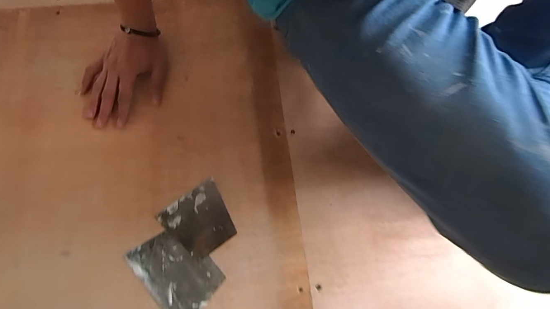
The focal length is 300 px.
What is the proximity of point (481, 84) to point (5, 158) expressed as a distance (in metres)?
0.643

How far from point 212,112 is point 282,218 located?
0.710 ft

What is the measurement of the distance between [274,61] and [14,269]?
1.724 ft

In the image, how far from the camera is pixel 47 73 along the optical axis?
478 mm

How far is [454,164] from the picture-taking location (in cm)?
22.5

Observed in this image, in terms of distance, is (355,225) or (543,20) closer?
(543,20)

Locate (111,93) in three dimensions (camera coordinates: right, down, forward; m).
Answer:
(-0.272, -0.102, 0.472)

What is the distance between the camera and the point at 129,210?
45.3cm

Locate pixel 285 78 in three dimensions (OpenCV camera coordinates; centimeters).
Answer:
(1.7, -13.8, 53.5)

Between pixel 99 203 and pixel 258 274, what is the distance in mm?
275

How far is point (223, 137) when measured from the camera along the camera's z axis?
50.3 centimetres

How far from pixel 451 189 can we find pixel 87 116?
0.514 m

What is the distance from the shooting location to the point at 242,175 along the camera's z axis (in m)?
0.492

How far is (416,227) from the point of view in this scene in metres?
0.509

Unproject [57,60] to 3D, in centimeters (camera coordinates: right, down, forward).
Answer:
(-37.6, -16.2, 48.2)

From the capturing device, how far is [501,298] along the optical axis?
0.502m

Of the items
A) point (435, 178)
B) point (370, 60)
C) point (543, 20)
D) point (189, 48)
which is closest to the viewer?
point (435, 178)

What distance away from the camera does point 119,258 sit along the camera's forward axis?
1.437 feet

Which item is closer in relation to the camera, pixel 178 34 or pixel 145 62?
pixel 145 62

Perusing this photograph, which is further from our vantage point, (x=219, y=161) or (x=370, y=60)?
(x=219, y=161)

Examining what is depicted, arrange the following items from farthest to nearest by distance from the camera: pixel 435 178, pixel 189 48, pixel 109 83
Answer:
pixel 189 48
pixel 109 83
pixel 435 178

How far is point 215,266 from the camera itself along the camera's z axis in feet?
1.489

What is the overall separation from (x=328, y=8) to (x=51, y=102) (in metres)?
0.472
